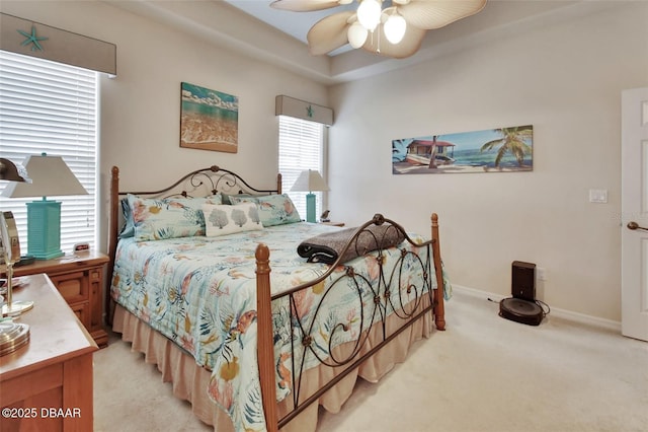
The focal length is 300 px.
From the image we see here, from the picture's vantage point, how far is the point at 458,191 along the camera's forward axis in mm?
3475

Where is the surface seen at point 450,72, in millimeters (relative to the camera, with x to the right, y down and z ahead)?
(1445, -1642, 3479)

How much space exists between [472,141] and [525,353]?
7.00 feet

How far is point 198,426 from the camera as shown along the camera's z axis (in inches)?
60.9

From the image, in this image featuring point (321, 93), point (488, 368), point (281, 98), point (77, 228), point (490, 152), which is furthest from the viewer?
point (321, 93)

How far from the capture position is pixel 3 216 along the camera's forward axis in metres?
1.04

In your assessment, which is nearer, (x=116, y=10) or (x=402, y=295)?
(x=402, y=295)

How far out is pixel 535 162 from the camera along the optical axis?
2965 millimetres

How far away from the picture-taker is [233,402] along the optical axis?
118cm

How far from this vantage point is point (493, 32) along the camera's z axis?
301cm

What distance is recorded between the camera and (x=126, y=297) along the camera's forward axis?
2.23 meters

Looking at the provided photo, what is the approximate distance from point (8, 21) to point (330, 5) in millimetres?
2242

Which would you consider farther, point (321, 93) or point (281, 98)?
point (321, 93)

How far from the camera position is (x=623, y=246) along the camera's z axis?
2.49 m

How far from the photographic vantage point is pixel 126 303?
2.22m

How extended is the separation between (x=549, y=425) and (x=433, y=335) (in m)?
0.97

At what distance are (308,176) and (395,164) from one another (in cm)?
115

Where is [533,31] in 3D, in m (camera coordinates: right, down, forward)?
(2.02, -1.78, 2.93)

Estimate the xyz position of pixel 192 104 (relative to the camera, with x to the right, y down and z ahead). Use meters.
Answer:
(-1.36, -1.15, 3.14)

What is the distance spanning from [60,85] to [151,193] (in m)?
1.05

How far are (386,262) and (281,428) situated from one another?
1080 millimetres

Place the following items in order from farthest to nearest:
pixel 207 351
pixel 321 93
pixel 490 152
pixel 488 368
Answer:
pixel 321 93
pixel 490 152
pixel 488 368
pixel 207 351
